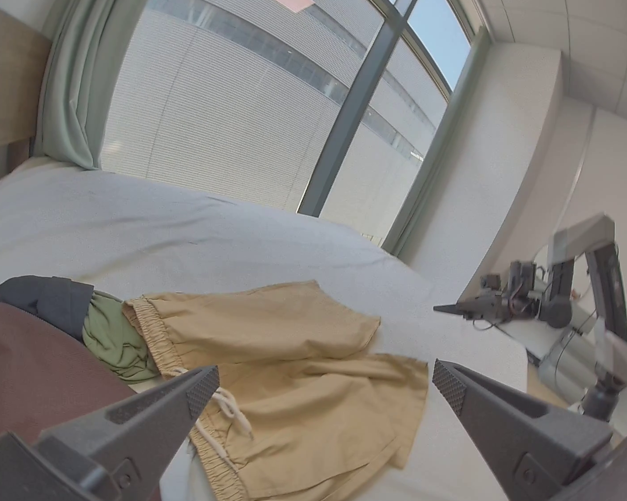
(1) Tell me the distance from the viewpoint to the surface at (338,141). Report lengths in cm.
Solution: It's about 144.5 cm away.
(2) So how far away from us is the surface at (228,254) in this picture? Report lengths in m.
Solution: 0.604 m.
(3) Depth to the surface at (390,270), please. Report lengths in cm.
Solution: It's about 112.1 cm away.
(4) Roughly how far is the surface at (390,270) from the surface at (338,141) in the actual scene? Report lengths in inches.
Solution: I get 36.0 in.
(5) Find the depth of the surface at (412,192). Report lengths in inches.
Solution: Somewhere near 77.0 in.
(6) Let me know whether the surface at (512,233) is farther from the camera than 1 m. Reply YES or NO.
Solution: YES
